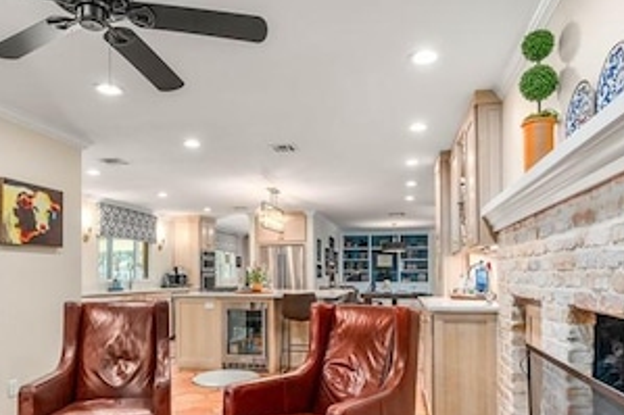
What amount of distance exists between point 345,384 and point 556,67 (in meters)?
1.81

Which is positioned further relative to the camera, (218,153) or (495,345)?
(218,153)

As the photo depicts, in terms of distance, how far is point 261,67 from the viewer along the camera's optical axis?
300 centimetres

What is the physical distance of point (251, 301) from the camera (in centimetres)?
558

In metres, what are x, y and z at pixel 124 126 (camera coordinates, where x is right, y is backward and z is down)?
(-1.56, -4.04, -0.63)

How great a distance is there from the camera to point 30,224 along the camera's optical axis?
359 centimetres

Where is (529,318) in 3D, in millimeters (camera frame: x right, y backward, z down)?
(1234, -2698, 654)

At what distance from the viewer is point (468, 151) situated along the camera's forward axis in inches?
140

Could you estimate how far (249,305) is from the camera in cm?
560

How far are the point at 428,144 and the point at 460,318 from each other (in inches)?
80.4

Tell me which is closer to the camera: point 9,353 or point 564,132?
point 564,132

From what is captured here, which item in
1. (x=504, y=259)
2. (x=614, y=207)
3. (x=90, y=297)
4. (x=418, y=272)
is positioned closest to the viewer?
(x=614, y=207)

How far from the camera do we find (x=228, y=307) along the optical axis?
18.5 ft

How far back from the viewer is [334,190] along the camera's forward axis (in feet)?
23.1

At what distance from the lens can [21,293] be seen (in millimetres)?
3506

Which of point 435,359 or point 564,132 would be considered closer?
point 564,132

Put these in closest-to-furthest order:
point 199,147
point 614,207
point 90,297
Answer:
point 614,207
point 199,147
point 90,297

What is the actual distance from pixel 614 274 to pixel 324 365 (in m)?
1.53

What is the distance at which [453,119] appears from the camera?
398 centimetres

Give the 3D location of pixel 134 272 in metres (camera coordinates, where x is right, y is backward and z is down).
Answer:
(-3.16, -8.31, 1.21)

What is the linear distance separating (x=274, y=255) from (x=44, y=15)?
6.87m

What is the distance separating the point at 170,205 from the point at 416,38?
20.4 feet

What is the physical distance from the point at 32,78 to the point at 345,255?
1035 centimetres
